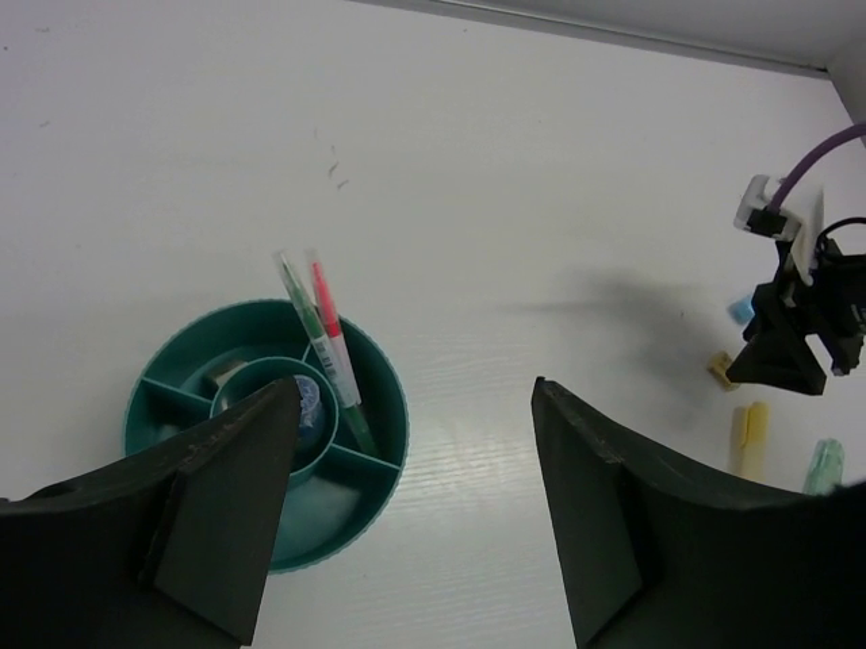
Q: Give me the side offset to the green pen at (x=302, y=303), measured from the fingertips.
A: Left: 6.7 cm
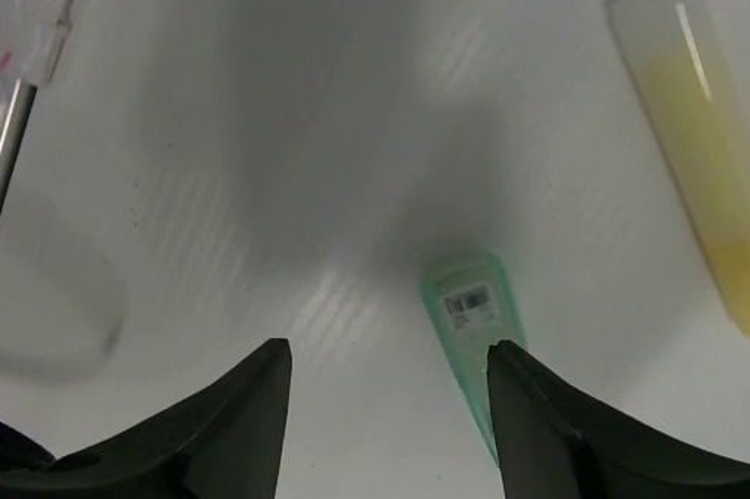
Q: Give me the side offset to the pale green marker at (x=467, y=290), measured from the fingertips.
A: Right: 2.5 cm
